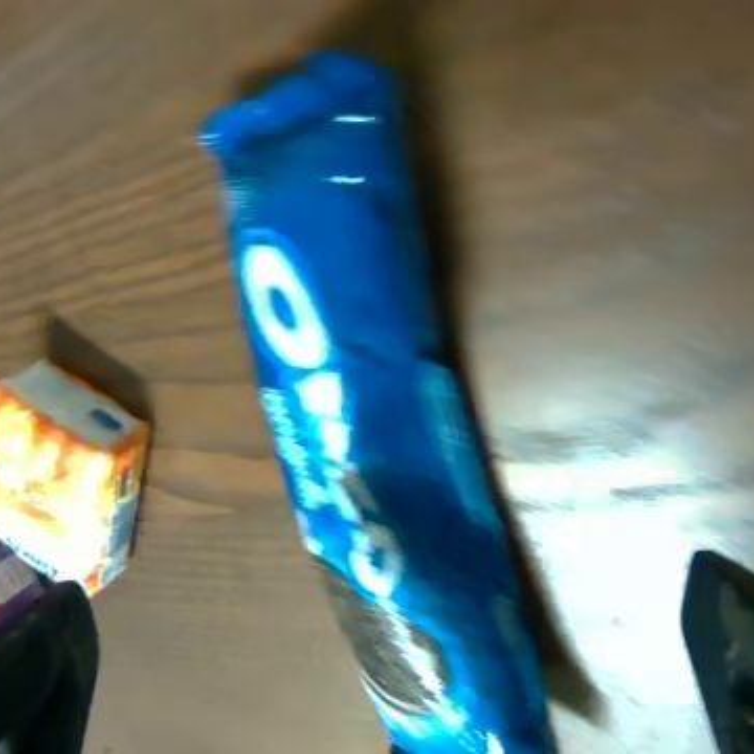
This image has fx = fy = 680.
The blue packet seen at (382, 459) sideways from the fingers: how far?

0.3 centimeters right.

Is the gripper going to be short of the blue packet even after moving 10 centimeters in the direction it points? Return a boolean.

False

